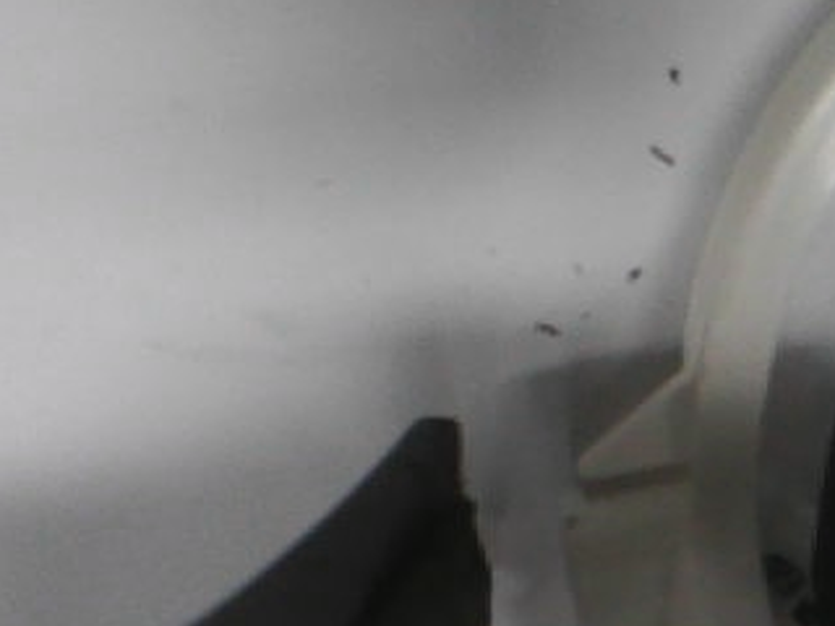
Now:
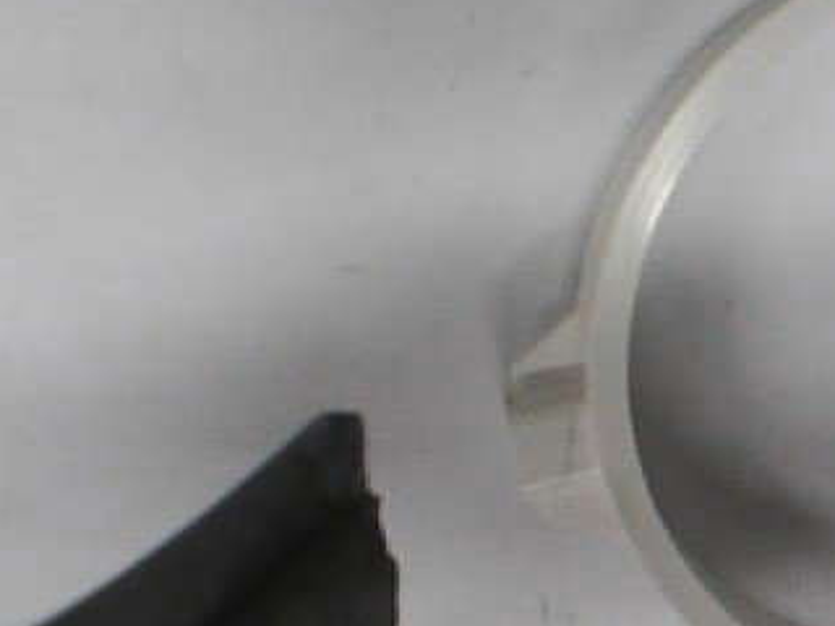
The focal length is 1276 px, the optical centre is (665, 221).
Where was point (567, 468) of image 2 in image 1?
moved
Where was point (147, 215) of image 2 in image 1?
out of view
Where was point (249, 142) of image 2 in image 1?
out of view
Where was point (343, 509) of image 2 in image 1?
on the gripper
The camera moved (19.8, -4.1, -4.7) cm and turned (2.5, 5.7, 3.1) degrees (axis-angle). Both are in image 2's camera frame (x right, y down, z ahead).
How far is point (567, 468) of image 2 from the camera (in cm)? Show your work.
In image 1: it moved, so can't triangulate
Depth ≈ 19.0 cm
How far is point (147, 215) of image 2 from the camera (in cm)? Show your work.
In image 1: out of view, so can't triangulate
Depth ≈ 19.0 cm
